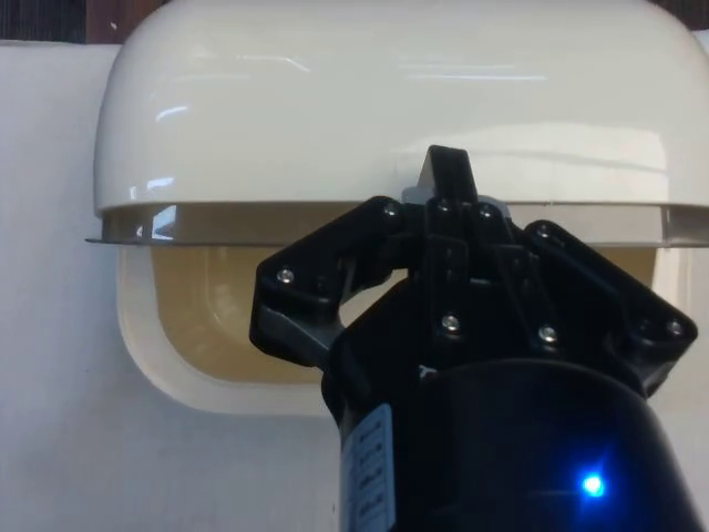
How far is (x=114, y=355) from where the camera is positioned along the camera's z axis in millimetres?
569

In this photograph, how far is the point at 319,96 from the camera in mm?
305

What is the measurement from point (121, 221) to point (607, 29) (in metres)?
0.240

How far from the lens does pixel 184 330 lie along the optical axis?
17.94 inches

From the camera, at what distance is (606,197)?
0.999 feet

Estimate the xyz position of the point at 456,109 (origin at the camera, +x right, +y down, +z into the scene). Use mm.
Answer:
(45, -76, 304)

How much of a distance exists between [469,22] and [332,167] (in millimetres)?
90

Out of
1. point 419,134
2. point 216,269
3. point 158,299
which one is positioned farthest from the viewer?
point 216,269

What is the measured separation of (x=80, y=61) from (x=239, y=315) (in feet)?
0.821

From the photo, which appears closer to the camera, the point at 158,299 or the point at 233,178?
the point at 233,178

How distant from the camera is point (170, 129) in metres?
0.308

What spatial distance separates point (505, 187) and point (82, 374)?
1.373ft

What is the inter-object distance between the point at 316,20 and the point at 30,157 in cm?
36.1

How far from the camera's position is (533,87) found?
30.4 cm

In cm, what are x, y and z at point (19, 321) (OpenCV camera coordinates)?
(-28.4, 3.7, 57.2)

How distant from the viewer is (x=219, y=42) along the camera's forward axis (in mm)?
309

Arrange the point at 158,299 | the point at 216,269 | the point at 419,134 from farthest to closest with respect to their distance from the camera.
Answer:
1. the point at 216,269
2. the point at 158,299
3. the point at 419,134

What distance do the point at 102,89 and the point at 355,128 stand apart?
0.342m

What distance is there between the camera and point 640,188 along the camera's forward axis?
0.305 m

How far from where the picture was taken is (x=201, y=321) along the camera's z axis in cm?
50.0

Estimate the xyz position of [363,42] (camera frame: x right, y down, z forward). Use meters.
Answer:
(0.003, -0.106, 0.306)

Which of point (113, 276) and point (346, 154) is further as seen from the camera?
point (113, 276)

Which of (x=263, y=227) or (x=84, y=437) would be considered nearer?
(x=263, y=227)
